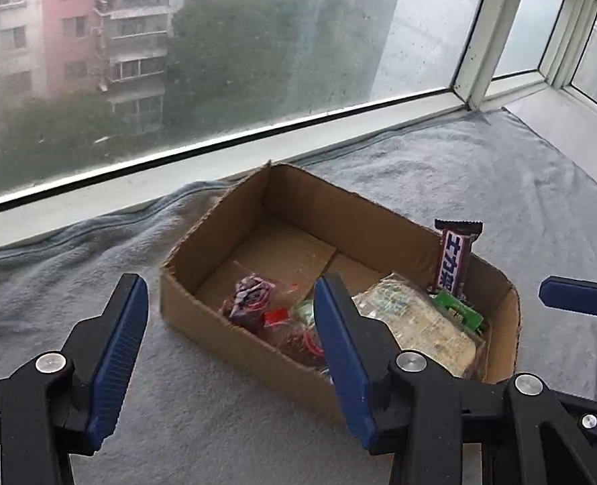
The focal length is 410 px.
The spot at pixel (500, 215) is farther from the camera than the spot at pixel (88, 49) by 0.243 m.
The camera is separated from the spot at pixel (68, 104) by 0.287 m.
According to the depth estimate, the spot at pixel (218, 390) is 0.277 m from the camera.
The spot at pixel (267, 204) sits 0.392 m from the camera.
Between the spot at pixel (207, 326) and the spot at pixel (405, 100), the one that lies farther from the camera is the spot at pixel (405, 100).
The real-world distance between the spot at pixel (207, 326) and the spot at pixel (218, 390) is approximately 0.053 m.
